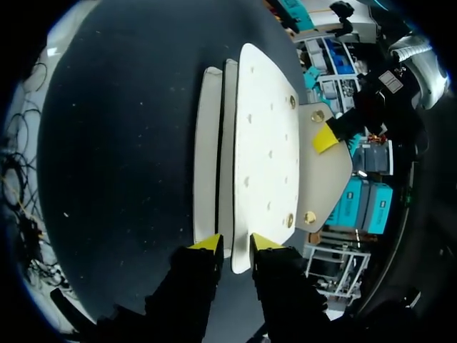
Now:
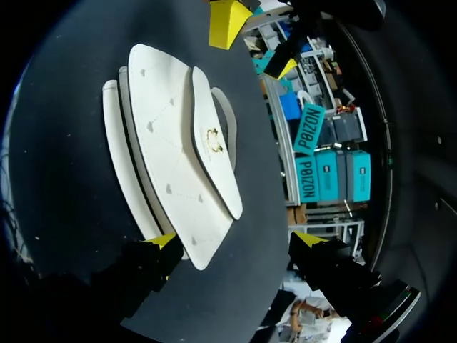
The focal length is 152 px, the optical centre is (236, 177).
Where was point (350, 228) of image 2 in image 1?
[355, 258]
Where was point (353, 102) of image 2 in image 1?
[384, 133]
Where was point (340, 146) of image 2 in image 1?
[365, 175]
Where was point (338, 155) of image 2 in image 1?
[364, 184]
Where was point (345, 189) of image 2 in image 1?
[363, 219]
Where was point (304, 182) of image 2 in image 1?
hidden
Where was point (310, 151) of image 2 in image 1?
hidden
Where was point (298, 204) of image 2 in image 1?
hidden
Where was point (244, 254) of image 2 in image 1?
hidden
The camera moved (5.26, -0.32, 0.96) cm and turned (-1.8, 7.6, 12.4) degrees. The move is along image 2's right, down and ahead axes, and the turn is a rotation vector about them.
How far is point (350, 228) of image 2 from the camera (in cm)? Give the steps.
Match in image 1: (355, 258)
Lens distortion: too large to triangulate
Estimated depth ~ 222.1 cm
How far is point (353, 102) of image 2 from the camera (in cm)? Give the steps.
Match in image 1: (384, 133)
Lens distortion: too large to triangulate
Estimated depth ~ 179.2 cm
